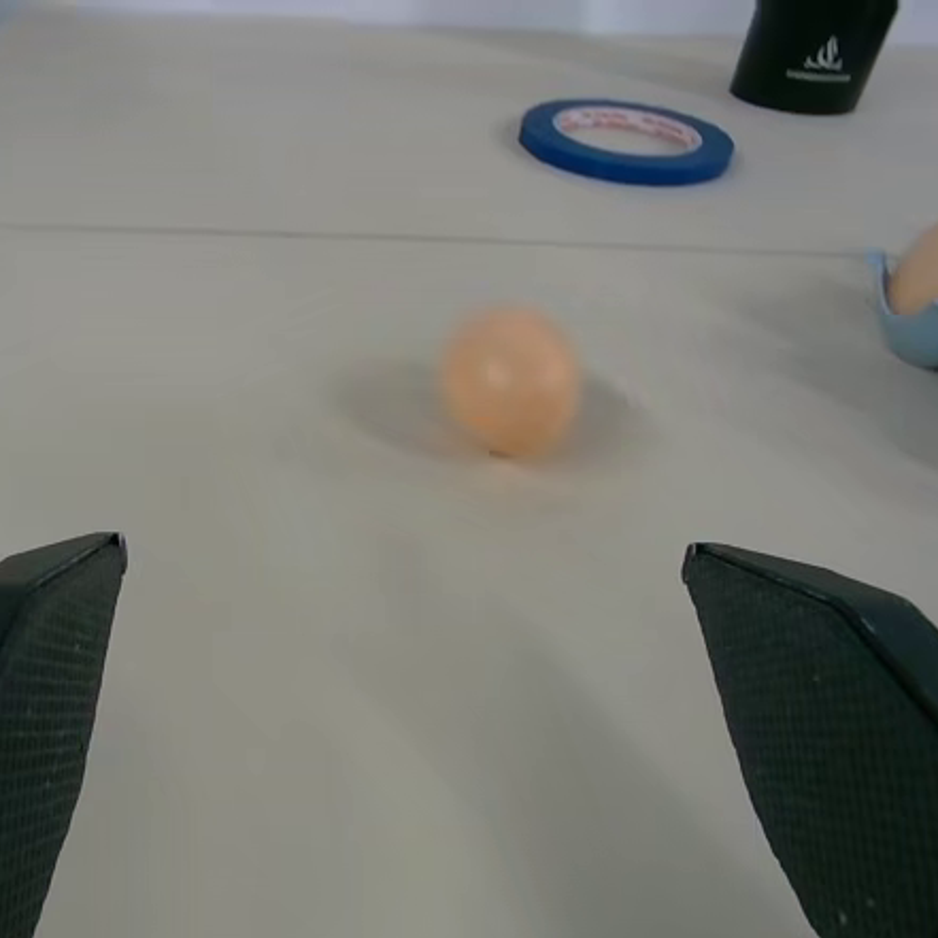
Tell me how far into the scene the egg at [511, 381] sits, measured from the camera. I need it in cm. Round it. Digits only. 22
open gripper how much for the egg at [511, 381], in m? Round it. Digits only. 0.04
